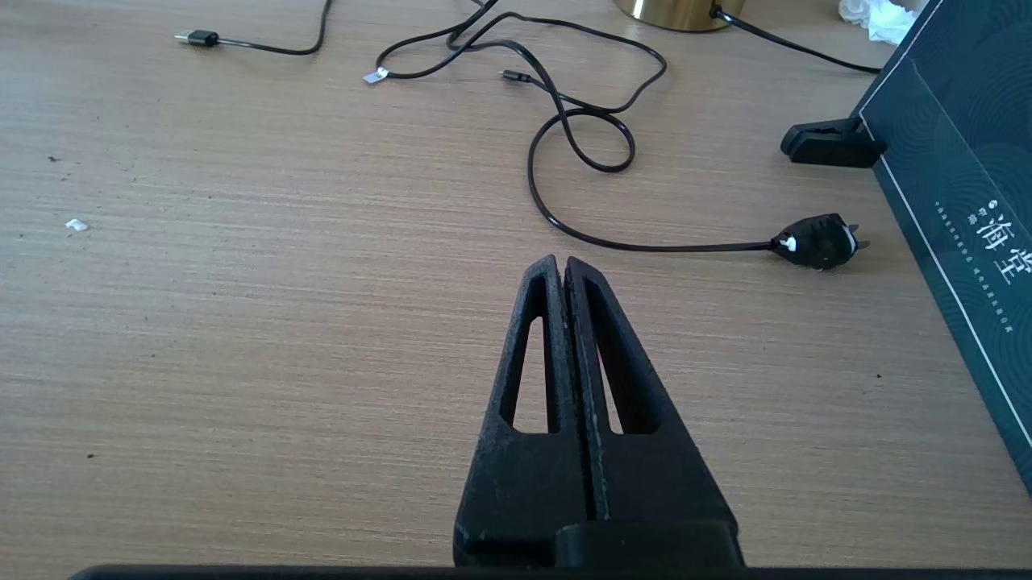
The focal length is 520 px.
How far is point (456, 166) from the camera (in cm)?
33.2
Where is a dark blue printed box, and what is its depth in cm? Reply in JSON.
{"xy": [944, 105], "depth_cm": 29.1}
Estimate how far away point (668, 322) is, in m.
0.27
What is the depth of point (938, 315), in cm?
28.7
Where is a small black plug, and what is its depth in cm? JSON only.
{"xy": [818, 244], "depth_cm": 28.7}
